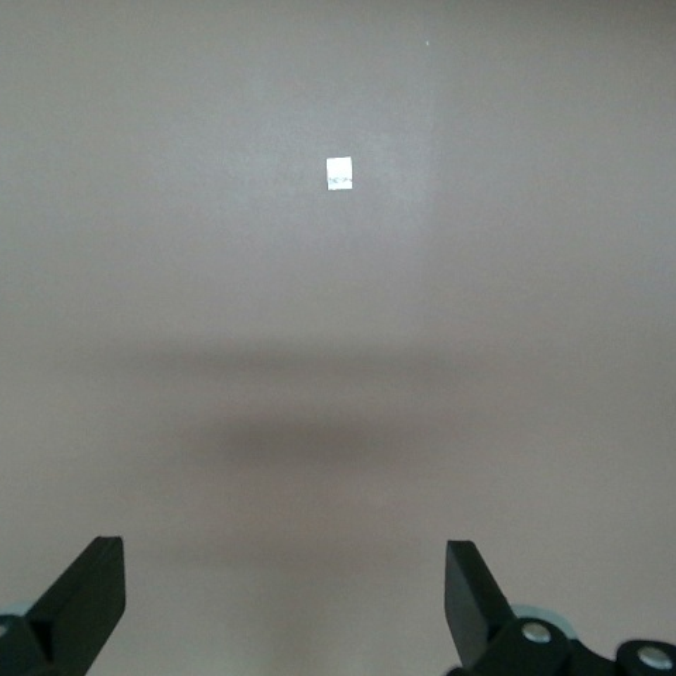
Input: From the wrist cam's point of view, where is the small white tag relative to the gripper's aim, horizontally and vertically in centimeters?
Output: It needs 2.5 cm right and 20.2 cm up.
Input: Question for the scene: gripper goes 20 cm ahead in its facing direction — is the small white tag still beyond it?
Output: yes
